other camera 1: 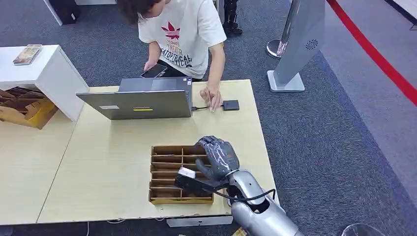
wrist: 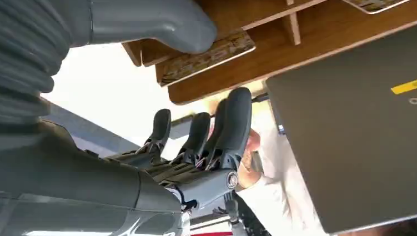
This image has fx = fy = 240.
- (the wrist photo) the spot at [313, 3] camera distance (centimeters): 14
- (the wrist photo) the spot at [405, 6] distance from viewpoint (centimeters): 15
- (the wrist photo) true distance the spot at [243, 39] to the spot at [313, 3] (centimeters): 5
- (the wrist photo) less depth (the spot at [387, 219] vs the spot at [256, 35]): spot at [256, 35]
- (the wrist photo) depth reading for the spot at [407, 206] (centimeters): 22
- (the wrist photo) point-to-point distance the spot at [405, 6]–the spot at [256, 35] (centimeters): 9
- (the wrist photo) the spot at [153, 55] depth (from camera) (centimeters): 16
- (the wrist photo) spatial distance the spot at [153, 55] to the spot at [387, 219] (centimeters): 25
